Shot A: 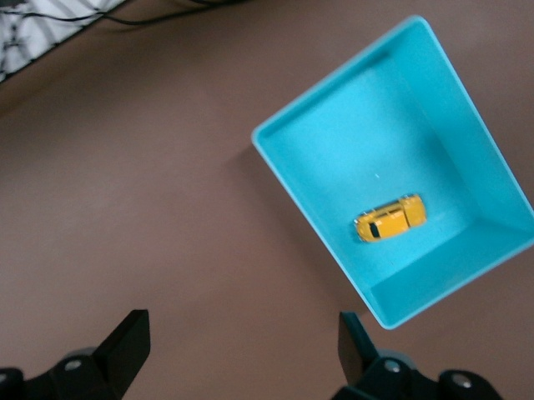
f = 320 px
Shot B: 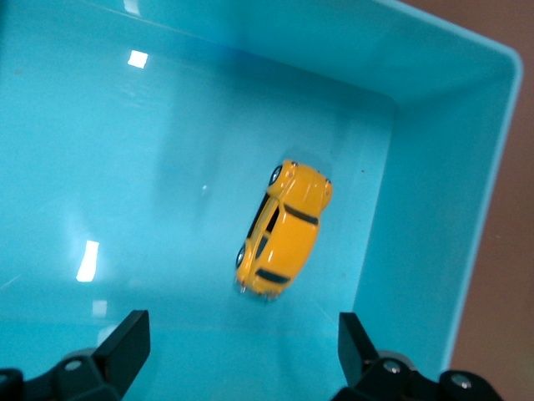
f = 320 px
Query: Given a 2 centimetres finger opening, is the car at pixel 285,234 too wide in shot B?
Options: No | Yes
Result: Yes
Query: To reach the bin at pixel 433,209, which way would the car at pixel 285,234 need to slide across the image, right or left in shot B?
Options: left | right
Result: right
